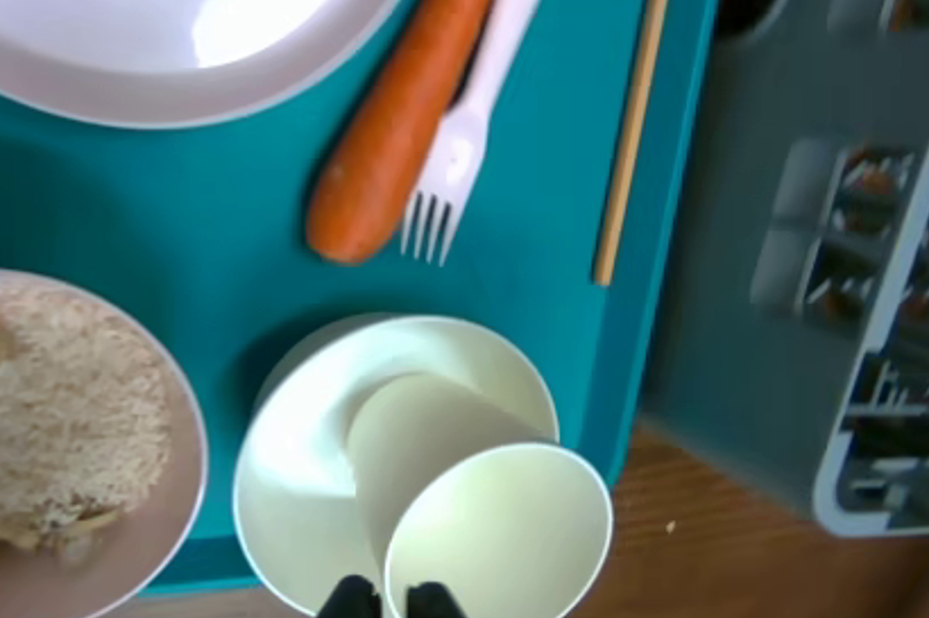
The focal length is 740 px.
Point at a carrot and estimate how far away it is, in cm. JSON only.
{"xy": [374, 166], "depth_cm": 23.9}
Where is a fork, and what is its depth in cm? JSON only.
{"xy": [461, 143], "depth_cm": 26.0}
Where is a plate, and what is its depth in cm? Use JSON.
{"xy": [132, 32], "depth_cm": 22.6}
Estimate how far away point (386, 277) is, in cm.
27.9
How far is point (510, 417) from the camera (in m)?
0.24
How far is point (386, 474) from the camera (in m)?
0.24
